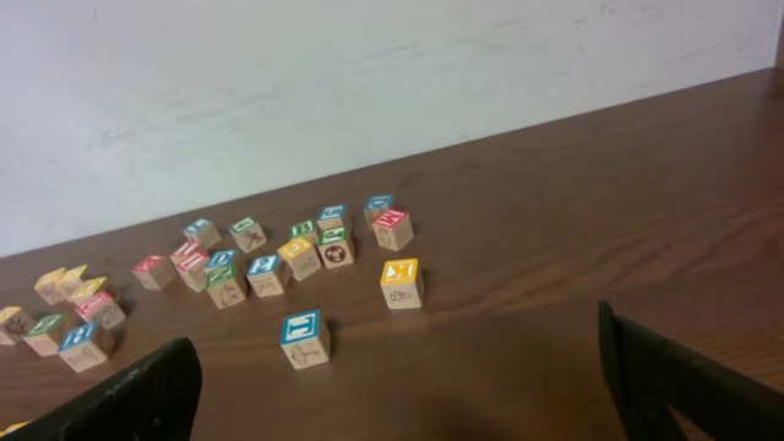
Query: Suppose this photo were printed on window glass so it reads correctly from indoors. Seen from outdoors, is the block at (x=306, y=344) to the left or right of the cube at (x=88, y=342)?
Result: left
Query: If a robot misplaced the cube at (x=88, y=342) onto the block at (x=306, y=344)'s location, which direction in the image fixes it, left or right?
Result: left
